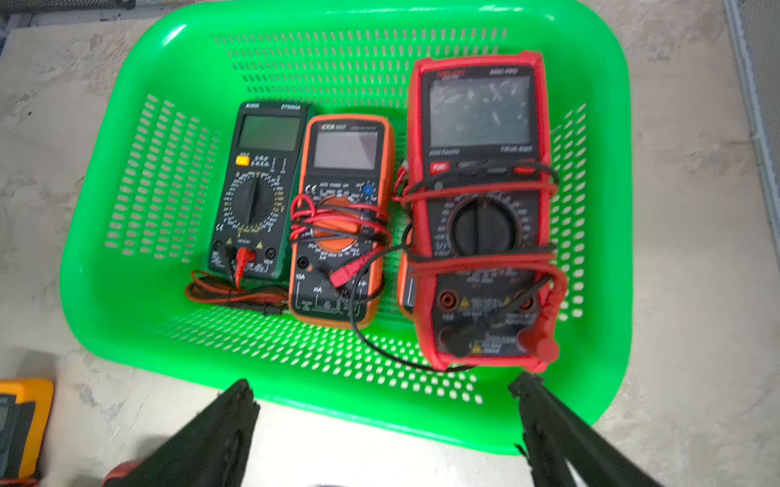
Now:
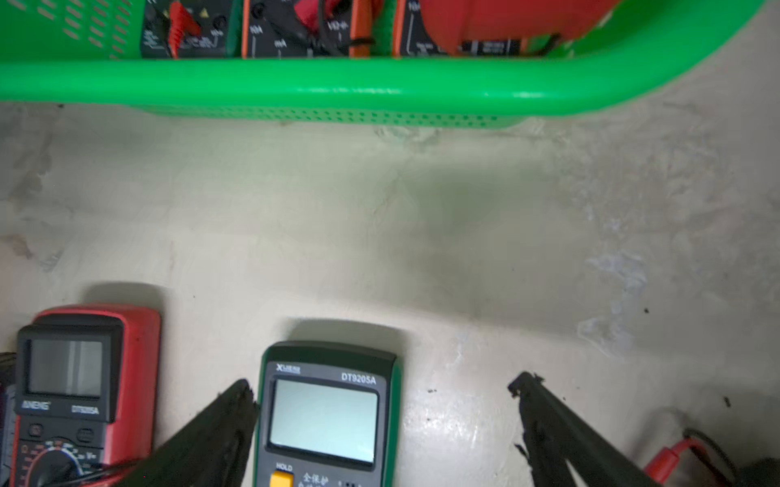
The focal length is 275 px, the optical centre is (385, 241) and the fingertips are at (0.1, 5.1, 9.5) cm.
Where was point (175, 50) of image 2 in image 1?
[238, 282]
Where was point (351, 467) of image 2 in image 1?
out of view
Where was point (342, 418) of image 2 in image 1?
out of view
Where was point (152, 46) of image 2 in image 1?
[217, 264]
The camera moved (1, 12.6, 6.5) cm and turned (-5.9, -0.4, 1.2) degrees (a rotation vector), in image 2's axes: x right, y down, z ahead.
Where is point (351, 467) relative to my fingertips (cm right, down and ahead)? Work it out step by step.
Match in image 1: out of view, so can't triangulate
Depth: about 15.0 cm
Right of the camera: about -1.9 cm
Down from the camera: about 11.6 cm
From the fingertips = (right, down, depth) - fingertips = (-1.9, 11.6, 15.0) - (0.1, 5.1, 9.5) = (-2.0, 6.5, 5.5) cm
Is that point where the fingertips would close? no
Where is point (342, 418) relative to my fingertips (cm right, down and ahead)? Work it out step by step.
Match in image 1: out of view, so can't triangulate
Depth: about 15.5 cm
Right of the camera: about -2.4 cm
Down from the camera: about 9.3 cm
From the fingertips = (right, down, depth) - fingertips = (-2.4, 9.3, 15.5) - (0.1, 5.1, 9.5) = (-2.5, 4.2, 6.0) cm
Is that point where the fingertips would close? no
